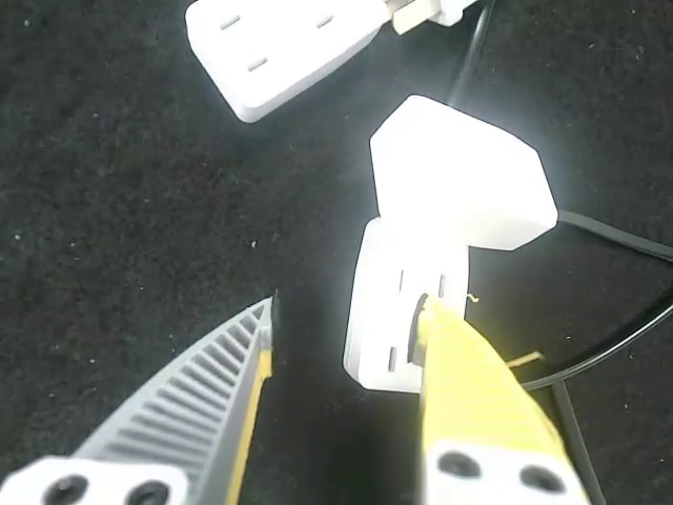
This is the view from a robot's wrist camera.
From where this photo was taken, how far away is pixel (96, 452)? 3.1 in
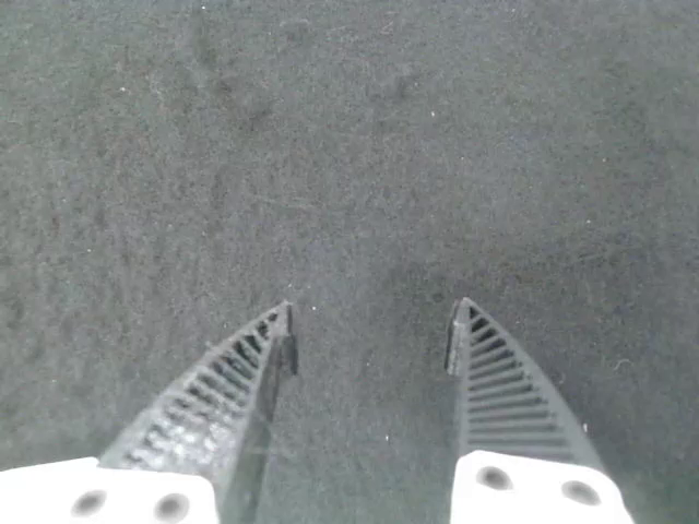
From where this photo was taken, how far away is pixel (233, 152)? 7.6 in
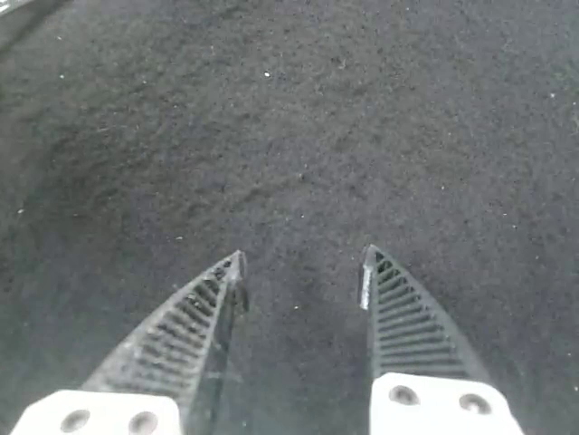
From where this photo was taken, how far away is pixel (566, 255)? 6.5 in
